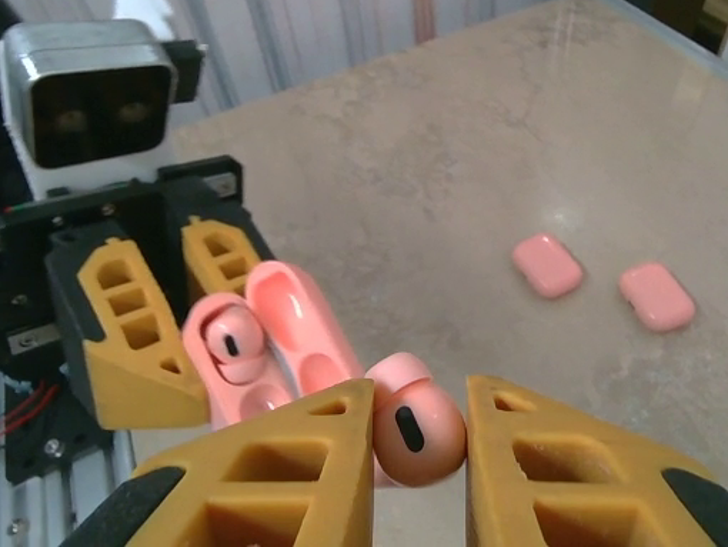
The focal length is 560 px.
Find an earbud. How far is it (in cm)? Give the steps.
Pixel: (417, 422)
Edge pixels: (412, 355), (423, 484)
Size in pixels = √((423 − 412)² + (484 − 355)²) = 129 px
Real size ≈ 2.0 cm
Depth = focal length × real size ÷ size in pixels = 560 × 2.0 ÷ 129 = 8.7 cm
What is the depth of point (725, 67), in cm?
68.4
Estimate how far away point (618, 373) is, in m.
0.432
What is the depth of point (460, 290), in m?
0.491
